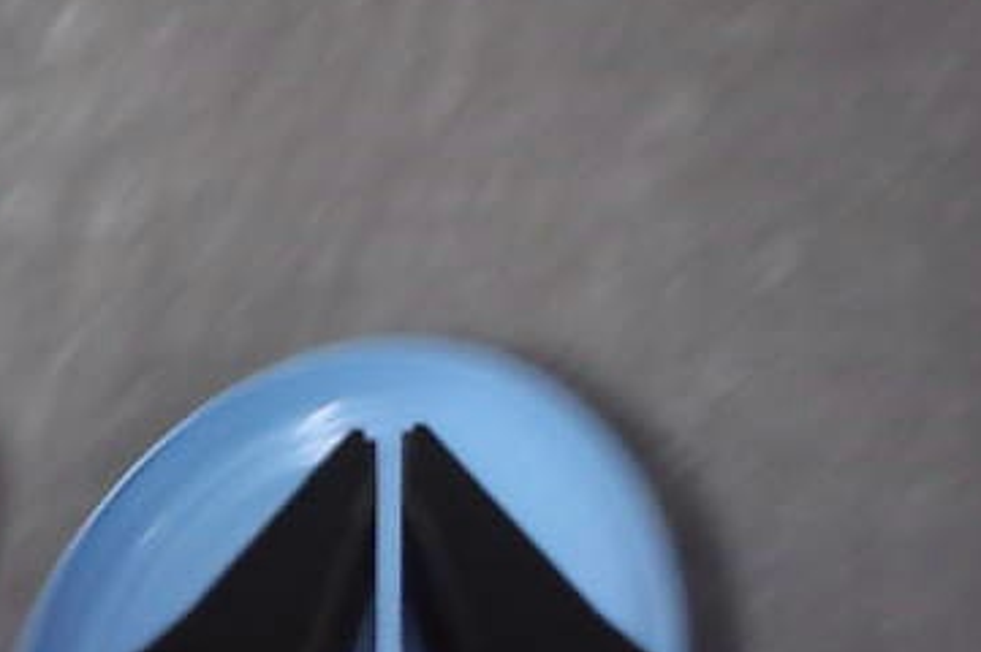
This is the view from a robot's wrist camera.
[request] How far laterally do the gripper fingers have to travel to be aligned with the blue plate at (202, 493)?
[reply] Left by 5.9 centimetres
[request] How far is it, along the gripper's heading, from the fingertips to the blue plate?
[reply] 22.7 centimetres
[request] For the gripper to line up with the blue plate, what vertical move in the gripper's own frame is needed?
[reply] Down by 16.6 centimetres
